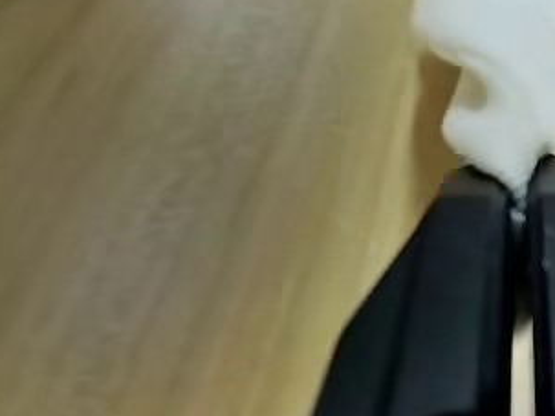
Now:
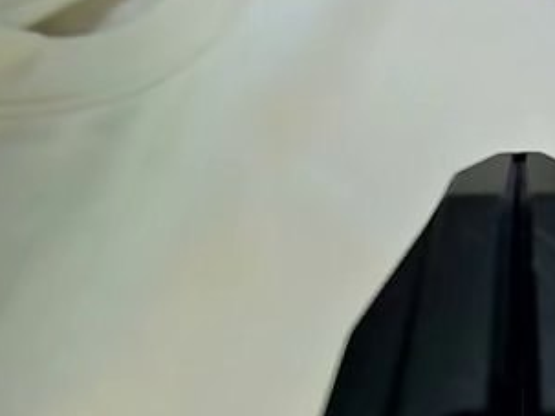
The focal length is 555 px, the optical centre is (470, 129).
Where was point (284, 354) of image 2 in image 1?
hidden
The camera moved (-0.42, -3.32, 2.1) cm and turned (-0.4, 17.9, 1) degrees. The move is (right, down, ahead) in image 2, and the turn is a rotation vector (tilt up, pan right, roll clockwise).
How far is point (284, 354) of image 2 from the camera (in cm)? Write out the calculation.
Same point in image 1: hidden, so can't triangulate
Depth ≈ 15.6 cm
